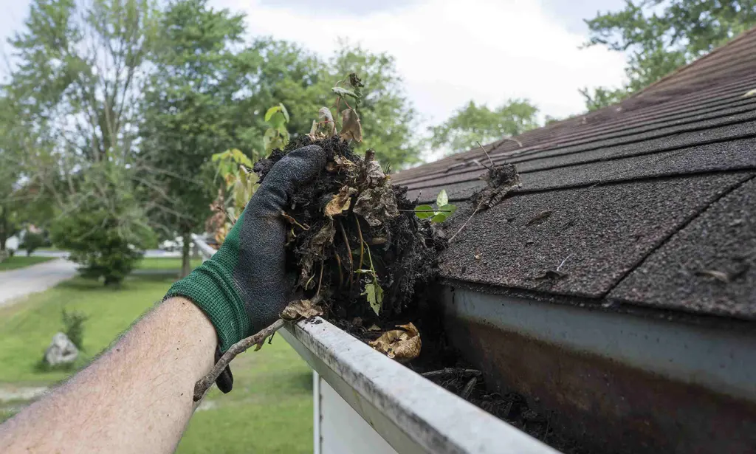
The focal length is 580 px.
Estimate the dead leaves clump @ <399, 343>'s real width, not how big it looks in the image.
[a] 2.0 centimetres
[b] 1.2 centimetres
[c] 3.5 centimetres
c
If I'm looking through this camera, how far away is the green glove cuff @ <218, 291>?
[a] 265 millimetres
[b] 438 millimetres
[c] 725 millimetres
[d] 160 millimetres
b
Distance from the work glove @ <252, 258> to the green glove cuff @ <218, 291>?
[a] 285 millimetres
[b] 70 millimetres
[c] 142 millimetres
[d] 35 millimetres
d
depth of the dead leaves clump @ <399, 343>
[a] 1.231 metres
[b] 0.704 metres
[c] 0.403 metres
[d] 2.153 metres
c
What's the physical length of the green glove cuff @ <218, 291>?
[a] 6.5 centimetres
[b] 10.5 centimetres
b
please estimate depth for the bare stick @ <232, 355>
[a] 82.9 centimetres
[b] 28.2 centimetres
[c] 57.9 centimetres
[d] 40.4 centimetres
d
